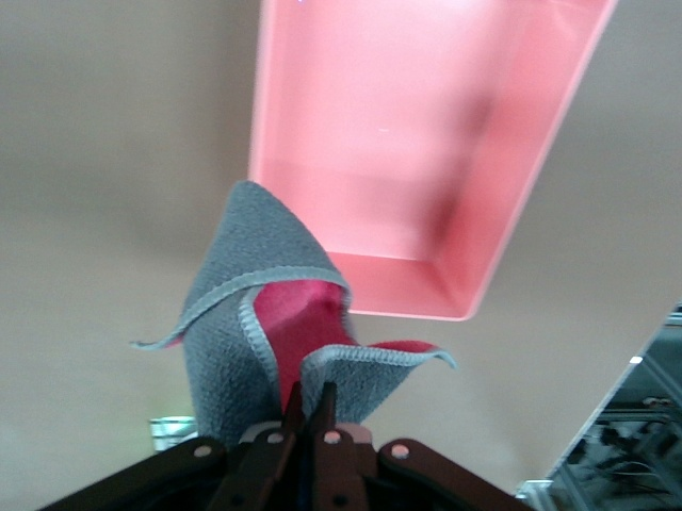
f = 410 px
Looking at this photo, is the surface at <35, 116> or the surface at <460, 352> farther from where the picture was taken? the surface at <460, 352>
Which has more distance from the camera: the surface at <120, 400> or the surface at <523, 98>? the surface at <120, 400>
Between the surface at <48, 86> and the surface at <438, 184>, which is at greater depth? the surface at <438, 184>
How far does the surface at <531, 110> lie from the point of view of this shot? 36.5 centimeters
